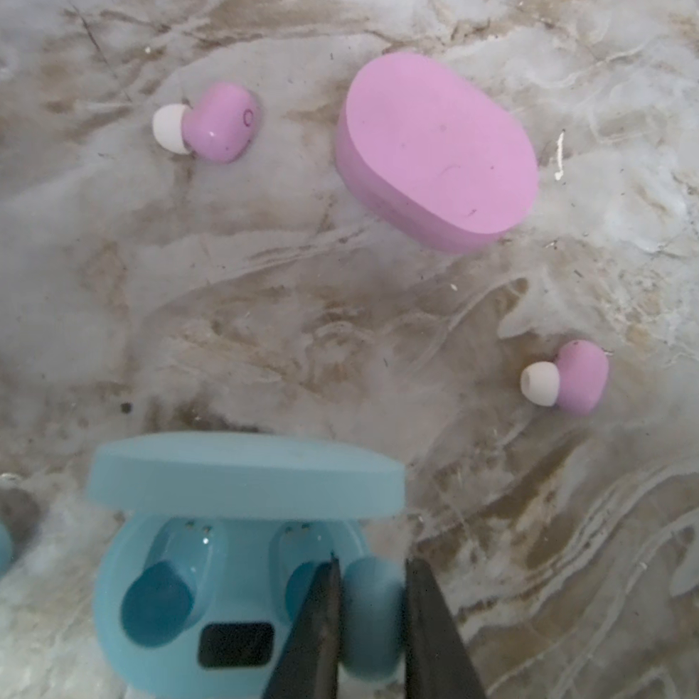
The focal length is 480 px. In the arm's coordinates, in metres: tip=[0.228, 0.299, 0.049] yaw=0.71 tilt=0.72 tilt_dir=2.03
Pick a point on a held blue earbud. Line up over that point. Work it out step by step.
Held blue earbud: at (370, 623)
Spot straight below the gripper: (366, 587)
Offset right in the picture ≈ -0.001 m
Offset up in the picture ≈ -0.002 m
Picture right, in the arm's axes = (cos(yaw), sin(yaw)) = (cos(0.71), sin(0.71)) = (0.758, 0.652)
Picture up, in the arm's axes = (-sin(yaw), cos(yaw)) = (-0.652, 0.758)
Move = offset right × picture right + offset up × picture up = -0.001 × (0.758, 0.652) + (-0.002) × (-0.652, 0.758) = (0.001, -0.002) m
Target = tip + move = (0.228, 0.299) + (0.001, -0.002) = (0.229, 0.297) m
Distance to move = √(0.001² + (-0.002)²) = 0.002 m
Lined up already (within 0.02 m)? 0.002 < 0.02, so yes
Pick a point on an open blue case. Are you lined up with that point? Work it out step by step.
Open blue case: at (158, 668)
Spot straight below the gripper: (366, 587)
Offset right in the picture ≈ -0.039 m
Offset up in the picture ≈ -0.015 m
Picture right, in the arm's axes = (cos(yaw), sin(yaw)) = (cos(0.71), sin(0.71)) = (0.758, 0.652)
Picture up, in the arm's axes = (-sin(yaw), cos(yaw)) = (-0.652, 0.758)
Move = offset right × picture right + offset up × picture up = -0.039 × (0.758, 0.652) + (-0.015) × (-0.652, 0.758) = (-0.020, -0.037) m
Target = tip + move = (0.228, 0.299) + (-0.020, -0.037) = (0.208, 0.262) m
Distance to move = √((-0.020)² + (-0.037)²) = 0.042 m
Lined up (within 0.02 m)? 0.042 ≥ 0.02, so no
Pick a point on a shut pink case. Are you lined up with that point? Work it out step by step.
Shut pink case: at (436, 151)
Spot straight below the gripper: (366, 587)
Offset right in the picture ≈ 0.021 m
Offset up in the picture ≈ 0.097 m
Picture right, in the arm's axes = (cos(yaw), sin(yaw)) = (cos(0.71), sin(0.71)) = (0.758, 0.652)
Picture up, in the arm's axes = (-sin(yaw), cos(yaw)) = (-0.652, 0.758)
Move = offset right × picture right + offset up × picture up = 0.021 × (0.758, 0.652) + 0.097 × (-0.652, 0.758) = (-0.047, 0.087) m
Target = tip + move = (0.228, 0.299) + (-0.047, 0.087) = (0.181, 0.386) m
Distance to move = √((-0.047)² + 0.087²) = 0.099 m
Lined up (within 0.02 m)? 0.099 ≥ 0.02, so no
